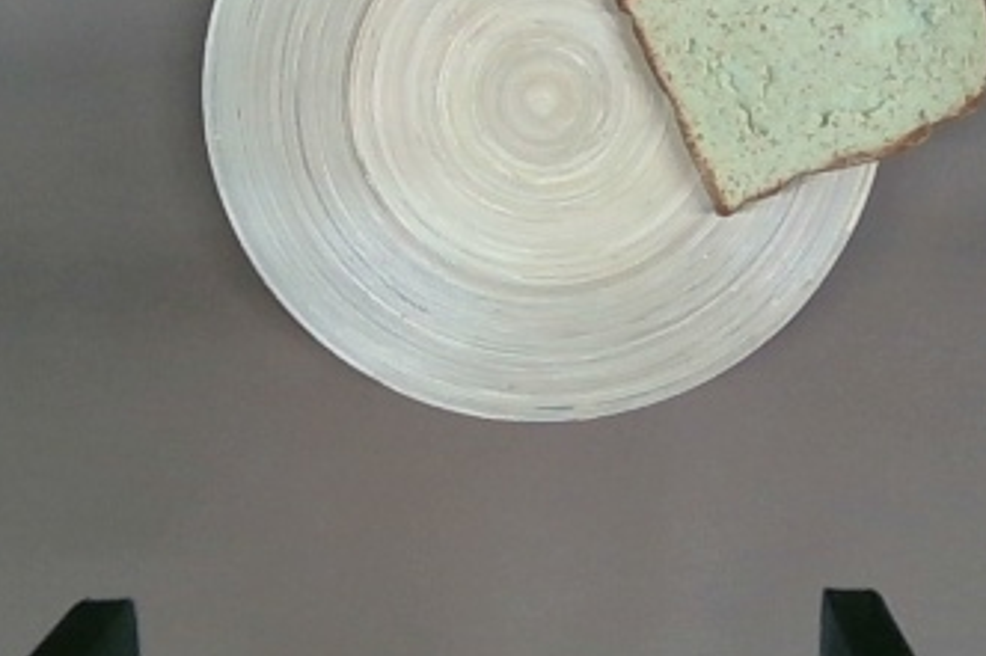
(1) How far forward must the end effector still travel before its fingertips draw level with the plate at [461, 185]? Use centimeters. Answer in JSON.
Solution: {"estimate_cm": 38.6}
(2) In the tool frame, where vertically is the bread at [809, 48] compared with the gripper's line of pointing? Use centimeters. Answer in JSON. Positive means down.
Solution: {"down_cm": -9.0}
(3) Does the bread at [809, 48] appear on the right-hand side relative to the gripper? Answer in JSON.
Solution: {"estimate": true}
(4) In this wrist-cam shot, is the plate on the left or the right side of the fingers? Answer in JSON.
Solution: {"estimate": "left"}
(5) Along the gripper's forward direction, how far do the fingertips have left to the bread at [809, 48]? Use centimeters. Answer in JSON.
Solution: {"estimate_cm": 33.8}
